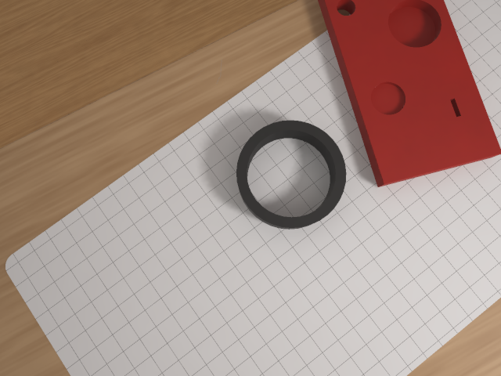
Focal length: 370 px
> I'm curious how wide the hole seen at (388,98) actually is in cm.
3.1 cm.
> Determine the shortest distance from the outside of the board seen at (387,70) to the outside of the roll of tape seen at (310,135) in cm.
2.9 cm.
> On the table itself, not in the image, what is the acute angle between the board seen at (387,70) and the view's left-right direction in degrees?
75 degrees.
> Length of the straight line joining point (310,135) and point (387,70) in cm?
9.6 cm.
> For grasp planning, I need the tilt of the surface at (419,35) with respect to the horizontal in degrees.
0 degrees.
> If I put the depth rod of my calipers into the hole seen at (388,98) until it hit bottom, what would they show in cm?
0.4 cm.
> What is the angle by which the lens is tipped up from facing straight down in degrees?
9 degrees.
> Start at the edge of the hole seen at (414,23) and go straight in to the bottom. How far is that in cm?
1.1 cm.
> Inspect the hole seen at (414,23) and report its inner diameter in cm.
4.9 cm.
